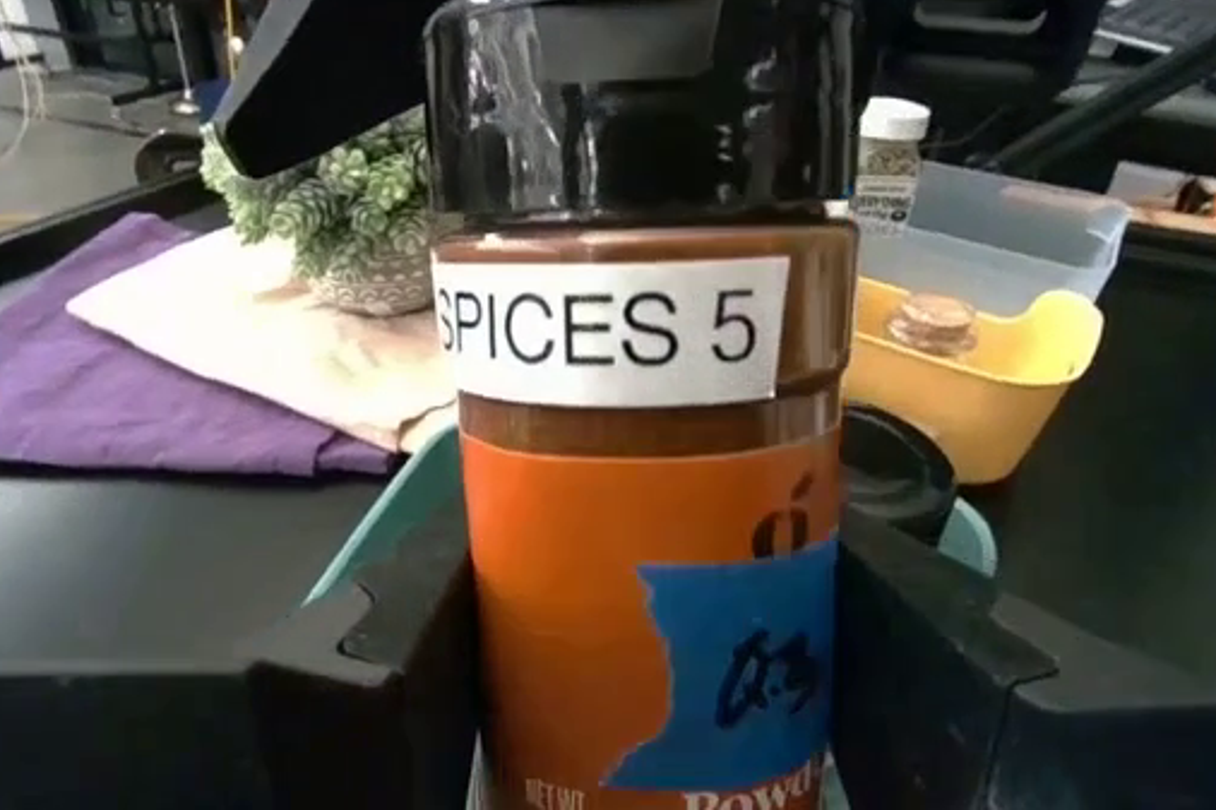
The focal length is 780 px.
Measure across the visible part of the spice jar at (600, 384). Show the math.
Physical size ≈ 3.6 cm
Opposite edges: (458, 386), (838, 382)
Apparent size = √((838 − 458)² + (386 − 382)²) = 380 px
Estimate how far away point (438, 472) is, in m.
0.210
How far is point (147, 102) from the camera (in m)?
4.098
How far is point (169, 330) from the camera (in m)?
0.398
